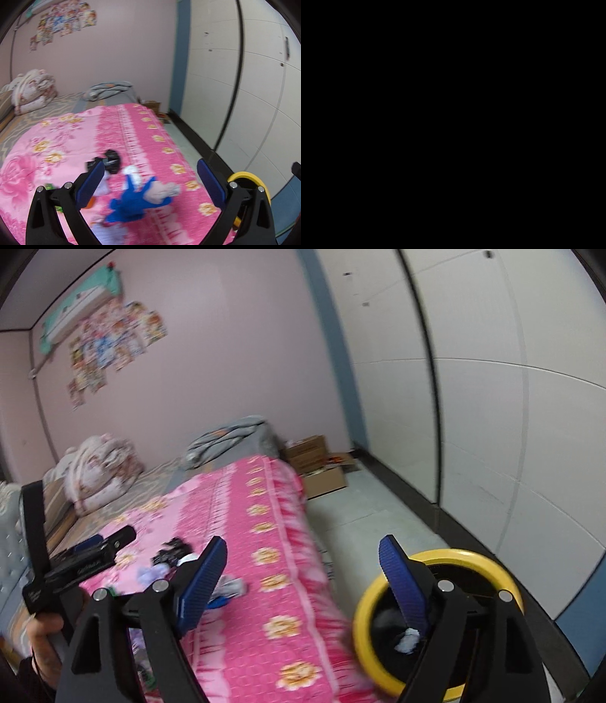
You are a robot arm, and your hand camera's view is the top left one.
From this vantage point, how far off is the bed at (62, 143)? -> ~40.2 centimeters.
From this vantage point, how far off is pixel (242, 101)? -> ~65.1 centimeters.
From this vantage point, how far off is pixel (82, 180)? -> ~7.1 centimeters.
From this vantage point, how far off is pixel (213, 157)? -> ~102.7 centimeters.
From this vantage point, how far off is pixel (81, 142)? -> ~42.5 centimeters.
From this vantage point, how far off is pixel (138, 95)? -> ~170.8 centimeters.
